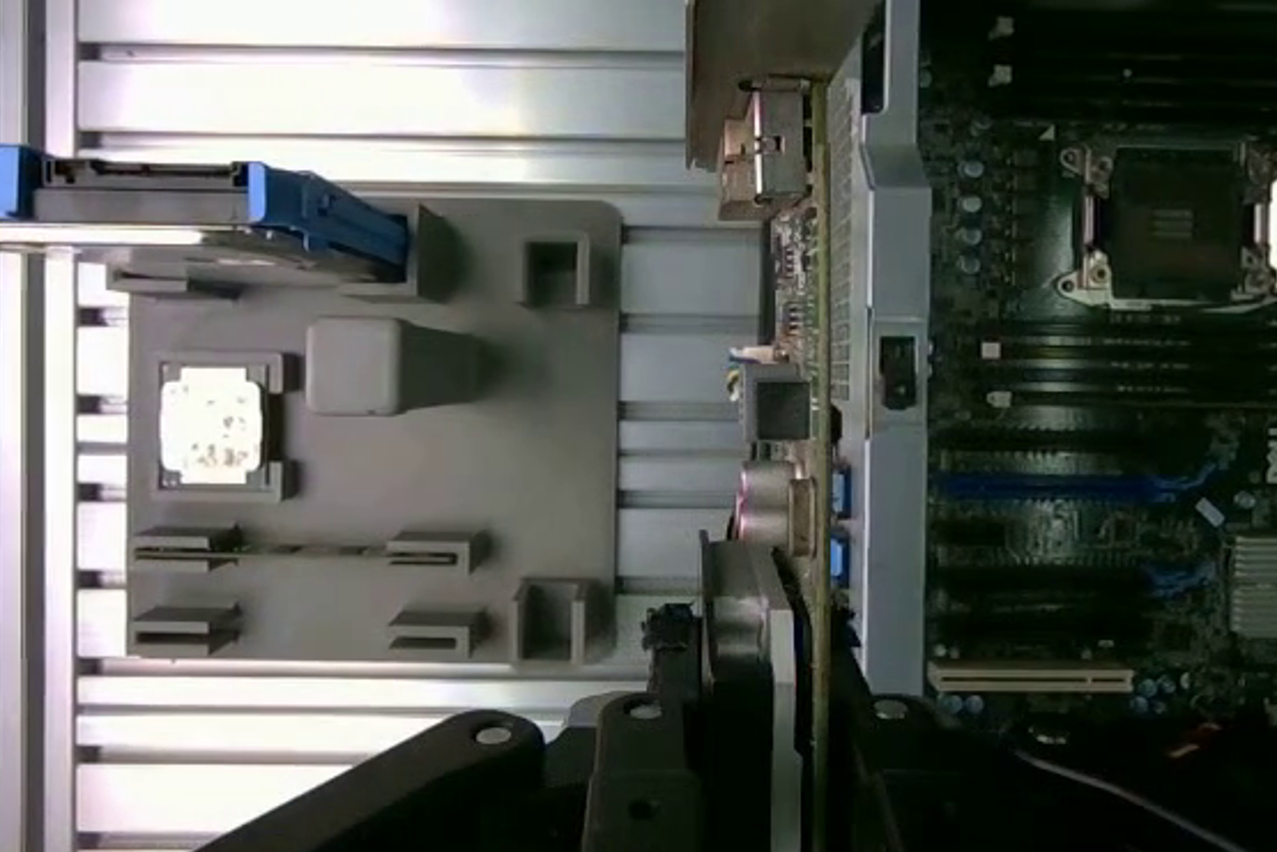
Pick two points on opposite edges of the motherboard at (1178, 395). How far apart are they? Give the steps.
Actual span ~ 30.6 cm
Edges: (1178, 19), (1178, 714)
Span in the image = 714 - 19 = 695 px
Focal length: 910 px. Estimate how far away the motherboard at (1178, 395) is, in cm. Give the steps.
Depth = focal length * actual span / span in the image = 910 * 30.6 / 695 = 40.1 cm
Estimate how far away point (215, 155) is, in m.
0.407
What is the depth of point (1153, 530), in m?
0.397
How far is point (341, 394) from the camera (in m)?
0.265
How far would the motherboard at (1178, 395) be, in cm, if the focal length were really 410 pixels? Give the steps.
Depth = focal length * actual span / span in the image = 410 * 30.6 / 695 = 18.1 cm
